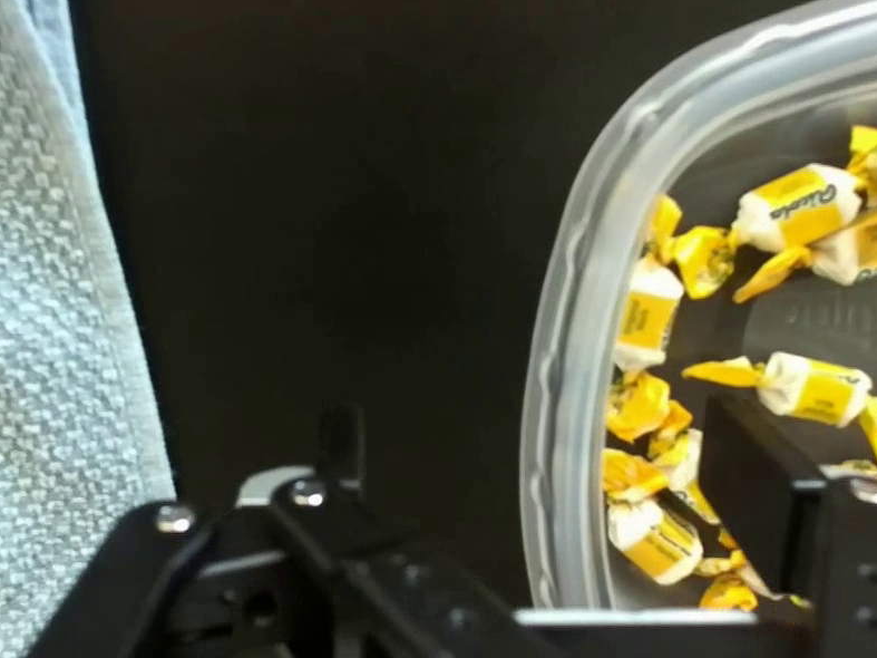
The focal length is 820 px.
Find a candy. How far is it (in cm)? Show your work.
Location: (802, 205)
Edge pixels: (782, 177), (811, 242)
Apparent span = √((811 - 782)² + (242 - 177)²) = 71 px
Physical span ≈ 1.6 cm
Depth = focal length × physical span / apparent span = 820 × 1.6 / 71 = 18.5 cm
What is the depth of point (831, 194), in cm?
17.8
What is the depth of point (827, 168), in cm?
18.1
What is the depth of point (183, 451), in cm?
20.9
